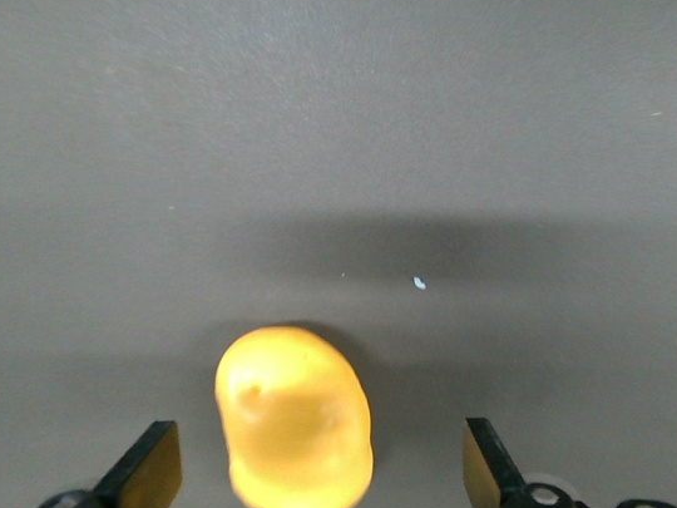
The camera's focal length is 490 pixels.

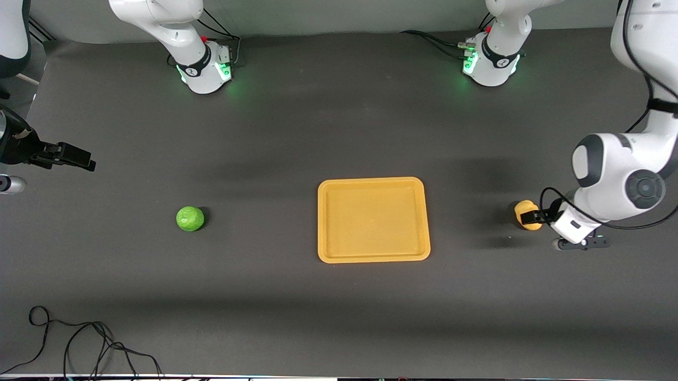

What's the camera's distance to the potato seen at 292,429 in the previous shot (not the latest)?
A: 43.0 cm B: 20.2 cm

B

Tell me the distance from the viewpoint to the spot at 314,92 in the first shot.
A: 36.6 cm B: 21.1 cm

B

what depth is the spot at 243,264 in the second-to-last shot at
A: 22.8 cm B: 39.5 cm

A

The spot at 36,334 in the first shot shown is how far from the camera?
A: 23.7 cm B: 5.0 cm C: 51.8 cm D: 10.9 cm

A

